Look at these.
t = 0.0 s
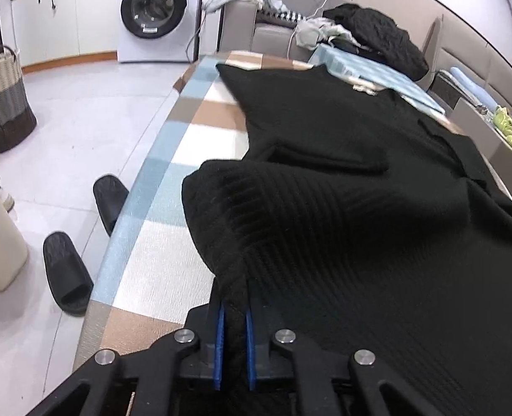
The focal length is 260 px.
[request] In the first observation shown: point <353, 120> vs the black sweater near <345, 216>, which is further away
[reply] point <353, 120>
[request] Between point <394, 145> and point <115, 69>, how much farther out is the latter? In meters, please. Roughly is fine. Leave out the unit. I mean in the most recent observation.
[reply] 1.40
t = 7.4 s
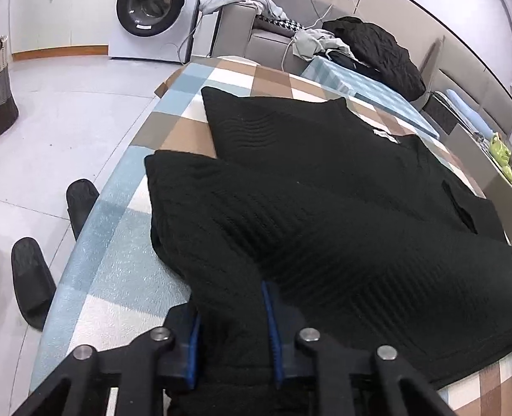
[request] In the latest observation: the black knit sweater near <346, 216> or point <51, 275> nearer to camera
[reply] black knit sweater near <346, 216>
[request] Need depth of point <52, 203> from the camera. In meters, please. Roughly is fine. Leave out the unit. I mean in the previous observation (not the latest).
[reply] 0.79
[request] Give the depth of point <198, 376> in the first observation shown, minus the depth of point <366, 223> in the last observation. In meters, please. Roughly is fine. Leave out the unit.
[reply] -0.11
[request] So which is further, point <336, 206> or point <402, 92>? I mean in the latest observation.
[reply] point <402, 92>
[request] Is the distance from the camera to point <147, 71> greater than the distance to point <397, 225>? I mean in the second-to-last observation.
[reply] Yes
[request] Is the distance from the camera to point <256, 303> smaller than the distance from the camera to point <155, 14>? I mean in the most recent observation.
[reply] Yes
